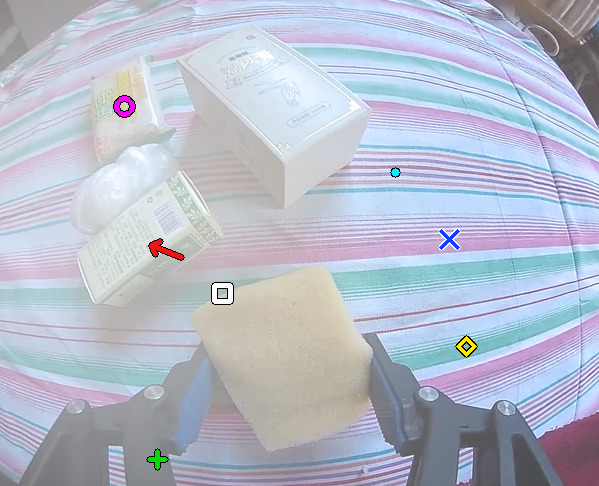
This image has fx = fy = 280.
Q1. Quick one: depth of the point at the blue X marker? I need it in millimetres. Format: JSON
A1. {"value_mm": 140}

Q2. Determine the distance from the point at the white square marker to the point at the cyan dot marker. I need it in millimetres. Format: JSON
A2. {"value_mm": 112}

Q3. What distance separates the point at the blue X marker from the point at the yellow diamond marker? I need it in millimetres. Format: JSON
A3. {"value_mm": 60}

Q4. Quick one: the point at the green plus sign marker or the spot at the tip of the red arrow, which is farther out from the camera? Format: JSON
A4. {"value": "spot at the tip of the red arrow"}

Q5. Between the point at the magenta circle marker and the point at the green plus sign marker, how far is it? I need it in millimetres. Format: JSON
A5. {"value_mm": 178}

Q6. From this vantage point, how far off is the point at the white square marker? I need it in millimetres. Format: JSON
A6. {"value_mm": 128}

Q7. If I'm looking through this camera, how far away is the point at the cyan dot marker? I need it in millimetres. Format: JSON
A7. {"value_mm": 148}

